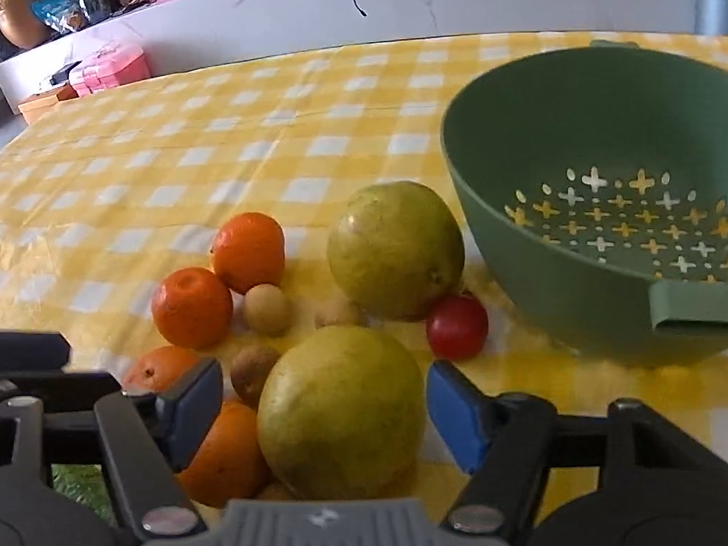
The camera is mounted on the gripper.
object width the red tomato: 0.03 m
